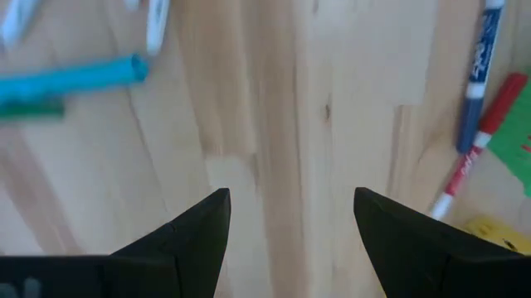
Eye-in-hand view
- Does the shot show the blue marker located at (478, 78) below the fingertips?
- no
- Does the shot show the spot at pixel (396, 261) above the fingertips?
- no
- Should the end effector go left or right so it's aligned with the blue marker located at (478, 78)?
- right
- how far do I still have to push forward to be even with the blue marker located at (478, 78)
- approx. 10.1 cm
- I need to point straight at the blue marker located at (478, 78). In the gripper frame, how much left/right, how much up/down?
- right by 14.1 cm and up by 3.7 cm
